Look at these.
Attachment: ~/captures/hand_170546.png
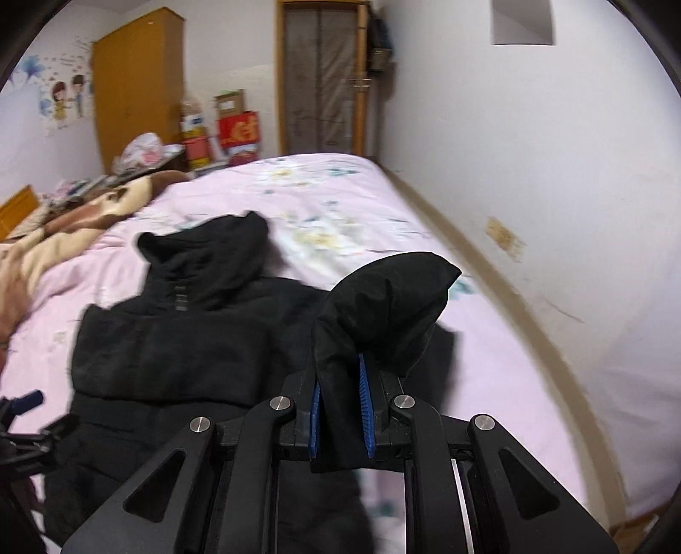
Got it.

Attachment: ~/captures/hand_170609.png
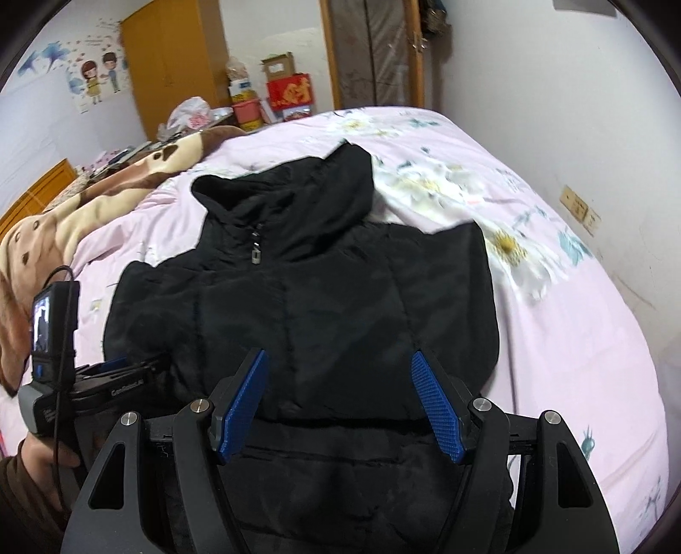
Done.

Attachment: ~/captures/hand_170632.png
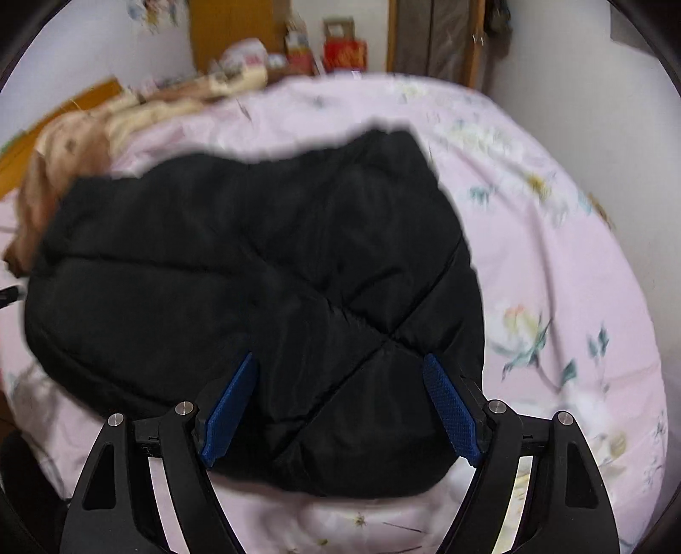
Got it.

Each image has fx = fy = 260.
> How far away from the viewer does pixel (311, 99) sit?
639 mm
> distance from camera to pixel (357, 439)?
94 mm
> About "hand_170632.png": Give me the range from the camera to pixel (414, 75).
2077 mm
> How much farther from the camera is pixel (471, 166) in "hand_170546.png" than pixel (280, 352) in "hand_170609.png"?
911 mm
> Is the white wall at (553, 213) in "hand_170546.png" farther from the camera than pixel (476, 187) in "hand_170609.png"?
yes
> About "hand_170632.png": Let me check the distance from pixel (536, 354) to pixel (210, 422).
259 mm
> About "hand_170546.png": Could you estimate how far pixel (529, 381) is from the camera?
277 mm
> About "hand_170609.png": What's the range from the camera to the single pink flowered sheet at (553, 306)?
213 mm
